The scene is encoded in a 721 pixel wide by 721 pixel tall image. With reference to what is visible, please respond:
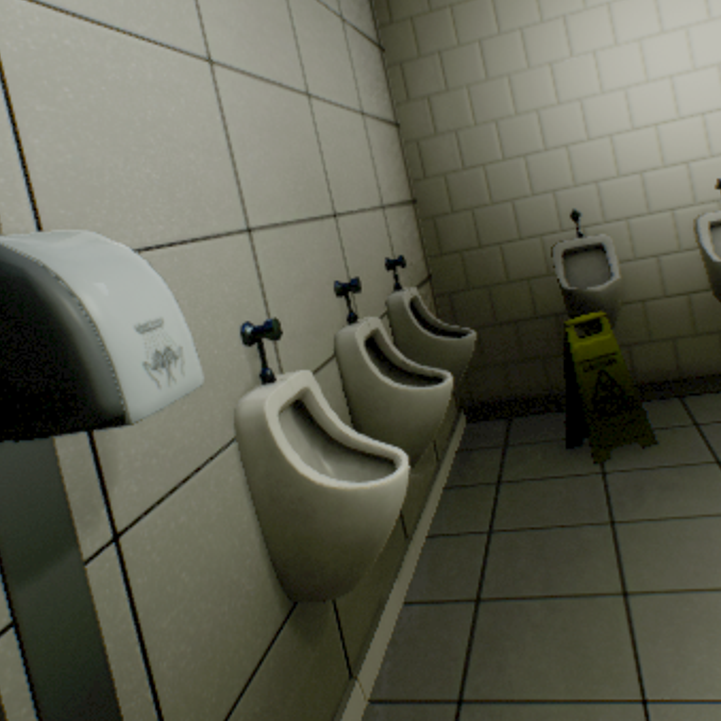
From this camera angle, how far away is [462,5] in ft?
12.7

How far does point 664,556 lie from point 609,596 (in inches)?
12.4

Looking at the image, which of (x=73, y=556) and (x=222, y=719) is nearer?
(x=73, y=556)

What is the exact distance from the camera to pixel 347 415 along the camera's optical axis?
2.47 m

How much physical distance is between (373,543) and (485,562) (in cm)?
120

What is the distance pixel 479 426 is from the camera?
4414mm

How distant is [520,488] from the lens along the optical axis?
3418 mm

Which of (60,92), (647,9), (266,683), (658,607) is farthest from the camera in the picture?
(647,9)

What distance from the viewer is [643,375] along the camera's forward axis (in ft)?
13.7

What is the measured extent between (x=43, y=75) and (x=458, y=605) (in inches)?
86.1

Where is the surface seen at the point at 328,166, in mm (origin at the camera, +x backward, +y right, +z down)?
(-2674, -129, -796)

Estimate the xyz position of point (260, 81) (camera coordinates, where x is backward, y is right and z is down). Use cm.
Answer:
(-213, -33, -92)

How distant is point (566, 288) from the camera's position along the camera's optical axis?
3.89 meters

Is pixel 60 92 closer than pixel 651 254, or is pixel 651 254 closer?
pixel 60 92

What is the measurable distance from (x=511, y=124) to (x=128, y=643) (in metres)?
3.60

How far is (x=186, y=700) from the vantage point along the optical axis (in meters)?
1.40

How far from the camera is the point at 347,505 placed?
66.5 inches

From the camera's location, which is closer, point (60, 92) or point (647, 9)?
point (60, 92)

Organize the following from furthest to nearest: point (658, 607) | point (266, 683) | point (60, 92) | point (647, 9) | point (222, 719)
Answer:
point (647, 9)
point (658, 607)
point (266, 683)
point (222, 719)
point (60, 92)

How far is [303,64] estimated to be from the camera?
2.55 meters

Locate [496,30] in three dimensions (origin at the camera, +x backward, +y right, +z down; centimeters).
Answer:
(-387, 82, -200)

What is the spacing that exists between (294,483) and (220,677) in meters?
0.42

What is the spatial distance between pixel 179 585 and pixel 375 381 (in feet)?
3.77
